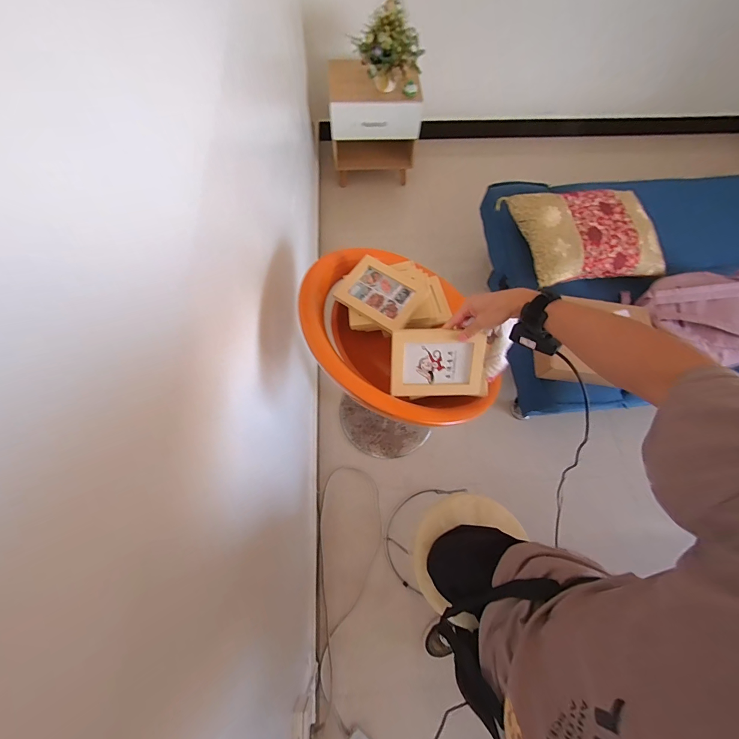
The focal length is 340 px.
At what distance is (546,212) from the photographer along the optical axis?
1.188 m

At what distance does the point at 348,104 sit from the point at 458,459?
5.068ft

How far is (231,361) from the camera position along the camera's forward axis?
55.5 centimetres

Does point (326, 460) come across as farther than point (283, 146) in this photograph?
Yes

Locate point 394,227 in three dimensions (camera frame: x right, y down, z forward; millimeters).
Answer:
(144, -823, 1991)

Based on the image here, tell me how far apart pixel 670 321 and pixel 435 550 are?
1.104 metres

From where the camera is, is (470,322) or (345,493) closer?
(470,322)

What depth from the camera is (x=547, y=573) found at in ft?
1.496

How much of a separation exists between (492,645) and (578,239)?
1.204 meters

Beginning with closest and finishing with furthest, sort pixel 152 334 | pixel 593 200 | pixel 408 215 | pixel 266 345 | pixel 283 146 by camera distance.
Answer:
pixel 152 334
pixel 266 345
pixel 283 146
pixel 593 200
pixel 408 215

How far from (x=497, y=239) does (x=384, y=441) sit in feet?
2.971

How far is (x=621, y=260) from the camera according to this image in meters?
1.201

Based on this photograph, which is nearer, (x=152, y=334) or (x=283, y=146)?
(x=152, y=334)

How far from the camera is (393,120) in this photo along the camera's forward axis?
1.536 m

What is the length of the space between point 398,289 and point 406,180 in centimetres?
141.4

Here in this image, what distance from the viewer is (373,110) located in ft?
4.933

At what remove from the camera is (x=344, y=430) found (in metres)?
1.352

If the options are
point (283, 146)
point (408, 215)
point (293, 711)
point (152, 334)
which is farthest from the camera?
point (408, 215)

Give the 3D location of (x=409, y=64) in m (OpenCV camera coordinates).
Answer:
(0.162, -1.223, 1.382)

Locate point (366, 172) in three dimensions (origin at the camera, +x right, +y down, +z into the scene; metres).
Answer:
(-0.017, -1.029, 1.799)

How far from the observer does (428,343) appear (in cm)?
58.6

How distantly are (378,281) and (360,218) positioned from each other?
55.90 inches

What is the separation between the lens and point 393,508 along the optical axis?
130.2 centimetres
